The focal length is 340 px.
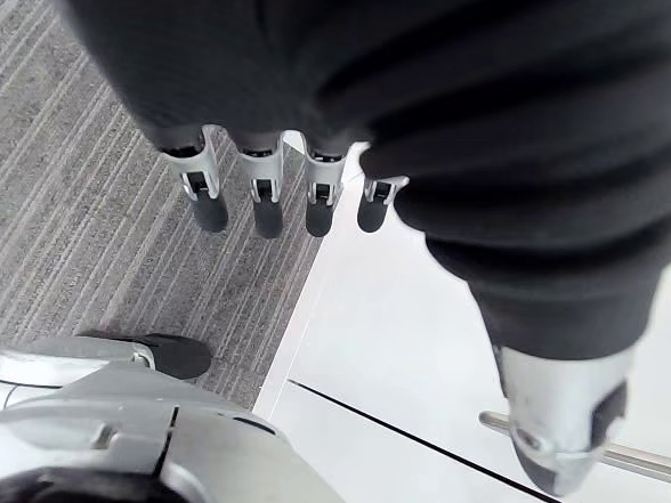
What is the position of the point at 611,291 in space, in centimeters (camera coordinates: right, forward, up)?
(5.3, 6.4, -0.8)

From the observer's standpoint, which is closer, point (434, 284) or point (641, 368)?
point (641, 368)

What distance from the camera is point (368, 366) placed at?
0.396m

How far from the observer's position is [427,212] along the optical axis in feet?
0.245

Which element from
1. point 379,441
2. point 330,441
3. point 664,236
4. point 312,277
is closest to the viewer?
point 664,236

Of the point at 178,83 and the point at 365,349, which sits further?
the point at 365,349

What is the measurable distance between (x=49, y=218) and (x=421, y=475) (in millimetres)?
577

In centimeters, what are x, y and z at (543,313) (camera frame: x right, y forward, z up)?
(4.4, 7.0, -1.3)

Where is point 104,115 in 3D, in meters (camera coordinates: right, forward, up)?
(-0.351, 0.556, 0.206)

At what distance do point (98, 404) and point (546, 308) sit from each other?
0.431ft

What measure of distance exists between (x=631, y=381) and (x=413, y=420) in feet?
0.569

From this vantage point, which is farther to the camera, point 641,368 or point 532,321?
point 641,368

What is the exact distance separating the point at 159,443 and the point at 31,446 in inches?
1.22

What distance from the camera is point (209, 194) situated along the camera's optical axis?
0.143 metres

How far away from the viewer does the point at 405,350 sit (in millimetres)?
345

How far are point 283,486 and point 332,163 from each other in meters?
0.125

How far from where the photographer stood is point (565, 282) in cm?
6.3

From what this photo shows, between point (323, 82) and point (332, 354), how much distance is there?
0.459 m

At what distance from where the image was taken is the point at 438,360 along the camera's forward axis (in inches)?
11.58

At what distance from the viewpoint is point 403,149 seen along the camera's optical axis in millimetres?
70

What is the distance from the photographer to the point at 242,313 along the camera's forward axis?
2.045 feet

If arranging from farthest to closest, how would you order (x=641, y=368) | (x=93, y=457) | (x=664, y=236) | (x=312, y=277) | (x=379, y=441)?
(x=312, y=277) > (x=379, y=441) > (x=641, y=368) > (x=93, y=457) > (x=664, y=236)

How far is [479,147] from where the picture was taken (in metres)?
0.060
